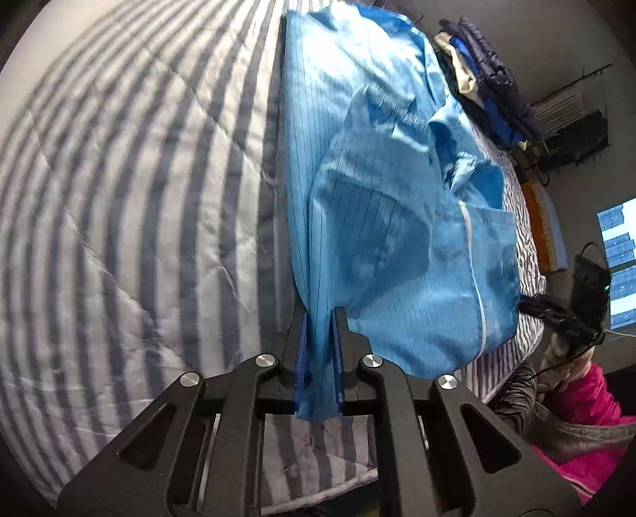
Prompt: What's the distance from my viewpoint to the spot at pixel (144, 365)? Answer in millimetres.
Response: It's 95 millimetres away.

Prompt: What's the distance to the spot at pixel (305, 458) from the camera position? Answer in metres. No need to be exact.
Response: Looks like 0.12 metres.

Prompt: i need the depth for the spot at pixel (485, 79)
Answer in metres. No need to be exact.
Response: I'd estimate 0.32 metres.

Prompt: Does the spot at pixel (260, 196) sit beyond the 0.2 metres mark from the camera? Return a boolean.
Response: False

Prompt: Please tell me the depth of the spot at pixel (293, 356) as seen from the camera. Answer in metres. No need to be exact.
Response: Close to 0.08 metres.

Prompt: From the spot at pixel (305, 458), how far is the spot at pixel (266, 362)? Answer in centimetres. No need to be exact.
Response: About 11 centimetres, straight-line.

